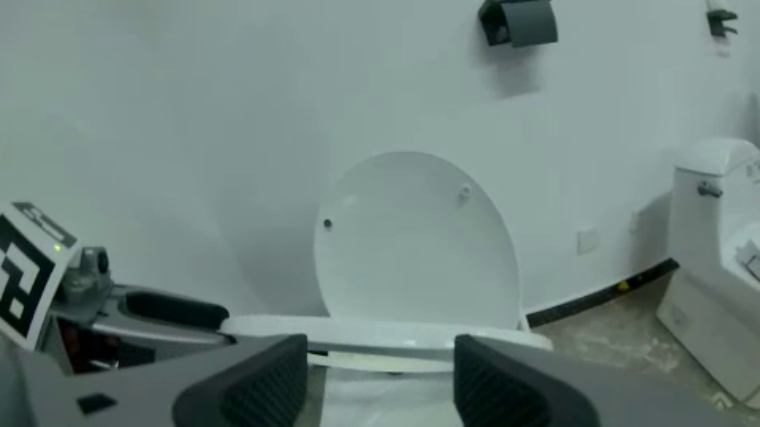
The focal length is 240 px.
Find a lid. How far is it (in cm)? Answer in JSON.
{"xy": [412, 242], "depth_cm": 40.6}
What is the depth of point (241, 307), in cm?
80.1
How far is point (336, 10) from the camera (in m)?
0.511
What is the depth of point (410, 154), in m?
0.370
